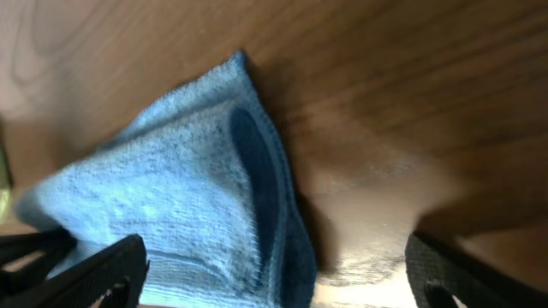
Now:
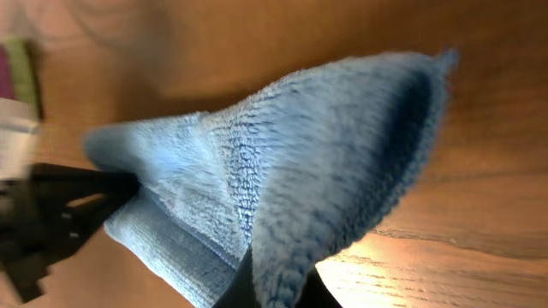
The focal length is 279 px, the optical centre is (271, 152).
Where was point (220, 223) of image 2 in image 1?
hidden
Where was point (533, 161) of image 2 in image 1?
[331, 177]
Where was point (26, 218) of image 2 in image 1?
out of view
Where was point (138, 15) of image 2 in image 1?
[51, 80]
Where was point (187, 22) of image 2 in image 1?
[80, 81]
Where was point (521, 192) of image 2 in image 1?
[330, 213]
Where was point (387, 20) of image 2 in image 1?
[198, 52]
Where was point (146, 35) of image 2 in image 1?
[59, 97]
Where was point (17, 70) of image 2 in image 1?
out of view
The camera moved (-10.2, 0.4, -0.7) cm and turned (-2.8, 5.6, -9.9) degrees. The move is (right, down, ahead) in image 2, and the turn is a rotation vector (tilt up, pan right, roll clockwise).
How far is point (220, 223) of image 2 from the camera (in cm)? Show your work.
Match in image 1: hidden, so can't triangulate
Depth by eye ≈ 20.7 cm
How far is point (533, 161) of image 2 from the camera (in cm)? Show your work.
Match in image 1: (331, 177)
Lens distortion: small
Corrected for the turn = (331, 177) rotated by (2.8, -5.6, 9.9) degrees = (299, 171)
Parallax in x = 299 − 533 = -234 px
Pixels from centre = 299 − 271 = 28 px
Depth = (focal length × move right − pixels from centre × move ahead) ÷ parallax = (279 × (-10.2) − 28 × (-0.7)) ÷ (-234) = (-2845.8 − (-19.6)) ÷ (-234) = -2826.2 ÷ (-234) = 12.1 cm
